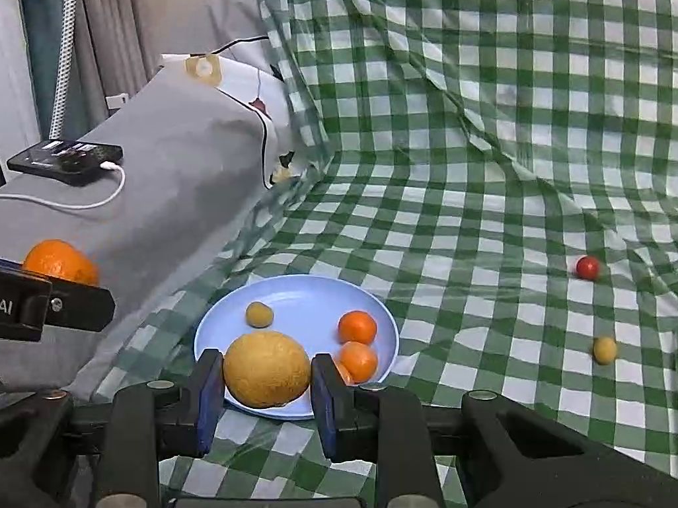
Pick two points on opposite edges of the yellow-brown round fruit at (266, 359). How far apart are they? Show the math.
True size ≈ 2.1 cm
Opposite edges: (266, 330), (266, 407)
Apparent size = 407 − 330 = 77 px
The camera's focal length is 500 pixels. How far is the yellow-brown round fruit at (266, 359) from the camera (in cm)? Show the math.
Distance from the camera = focal length × true size / apparent size = 500 × 2.1 / 77 = 13.6 cm
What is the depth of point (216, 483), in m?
0.371
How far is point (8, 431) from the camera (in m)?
0.076
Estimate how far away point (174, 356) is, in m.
0.470
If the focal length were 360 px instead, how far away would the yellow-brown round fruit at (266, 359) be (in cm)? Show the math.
Distance from the camera = focal length × true size / apparent size = 360 × 2.1 / 77 = 9.8 cm
